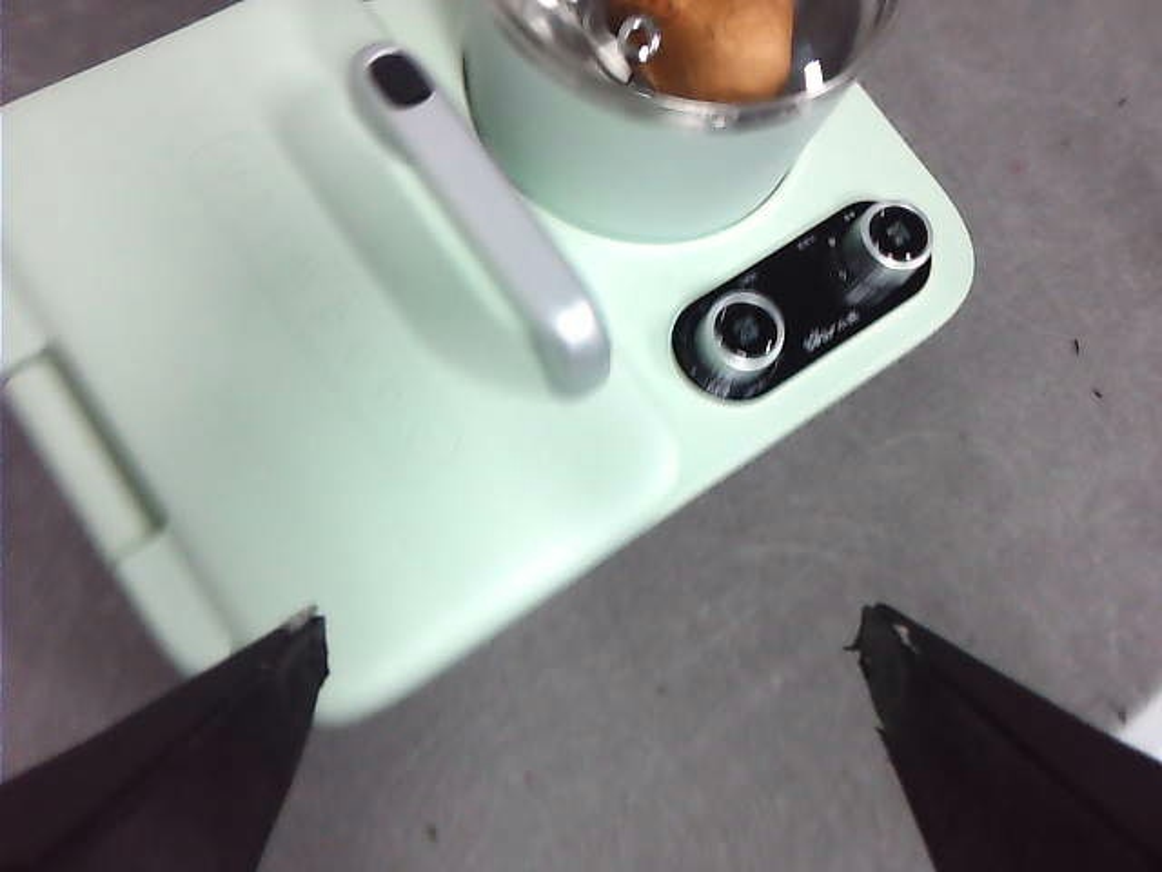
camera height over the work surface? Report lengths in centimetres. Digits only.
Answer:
37.2
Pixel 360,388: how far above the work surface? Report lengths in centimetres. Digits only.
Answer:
9.0
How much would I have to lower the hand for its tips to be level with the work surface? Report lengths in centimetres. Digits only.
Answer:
24.7
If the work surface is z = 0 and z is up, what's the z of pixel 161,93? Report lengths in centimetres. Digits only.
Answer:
9.0
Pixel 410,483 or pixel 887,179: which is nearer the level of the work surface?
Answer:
pixel 887,179
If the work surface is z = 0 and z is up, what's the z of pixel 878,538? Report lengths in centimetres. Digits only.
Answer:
0.0
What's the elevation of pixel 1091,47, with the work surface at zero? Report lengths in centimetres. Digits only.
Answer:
0.0
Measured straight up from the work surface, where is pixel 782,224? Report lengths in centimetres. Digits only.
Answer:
5.8
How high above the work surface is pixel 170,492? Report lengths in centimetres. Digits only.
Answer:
8.6
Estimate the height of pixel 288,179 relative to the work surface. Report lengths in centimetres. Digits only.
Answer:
9.0
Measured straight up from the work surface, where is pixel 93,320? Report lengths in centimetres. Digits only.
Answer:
8.9
